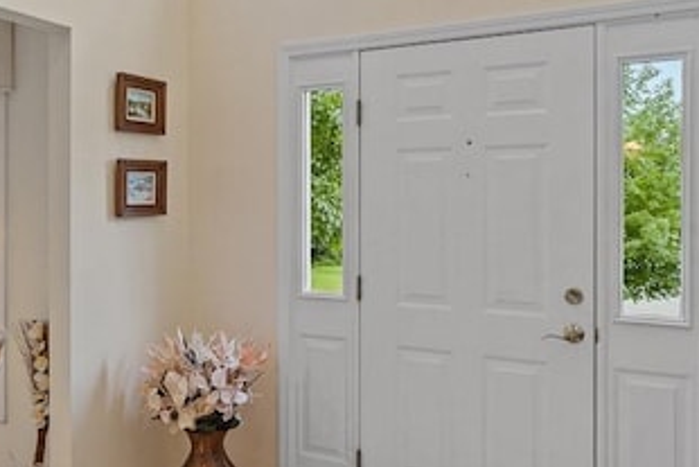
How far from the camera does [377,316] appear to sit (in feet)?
9.62

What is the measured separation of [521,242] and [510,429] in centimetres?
72

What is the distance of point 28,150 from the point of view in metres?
3.05

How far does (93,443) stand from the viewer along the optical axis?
109 inches

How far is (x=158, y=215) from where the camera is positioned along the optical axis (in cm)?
309

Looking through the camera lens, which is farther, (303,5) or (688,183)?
(303,5)

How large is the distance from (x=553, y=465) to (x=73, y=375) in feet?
6.20

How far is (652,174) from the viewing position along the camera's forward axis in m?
2.52

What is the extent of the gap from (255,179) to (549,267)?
4.35ft

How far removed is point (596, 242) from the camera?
8.39 ft

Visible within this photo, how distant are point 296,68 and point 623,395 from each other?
185cm

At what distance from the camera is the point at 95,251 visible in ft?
9.05

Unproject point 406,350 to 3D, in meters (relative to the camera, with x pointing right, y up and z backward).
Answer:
(0.23, -0.49, -2.89)

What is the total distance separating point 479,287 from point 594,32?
1022 mm

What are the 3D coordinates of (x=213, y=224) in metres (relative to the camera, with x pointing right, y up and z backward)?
(-0.66, 0.04, -3.24)

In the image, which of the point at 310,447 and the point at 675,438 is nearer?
the point at 675,438

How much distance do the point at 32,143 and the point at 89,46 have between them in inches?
24.9

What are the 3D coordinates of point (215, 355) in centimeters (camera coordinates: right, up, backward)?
(-57, -51, -282)

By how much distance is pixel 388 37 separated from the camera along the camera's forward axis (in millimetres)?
2844

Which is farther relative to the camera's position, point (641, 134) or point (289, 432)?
point (289, 432)

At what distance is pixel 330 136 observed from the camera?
9.98ft
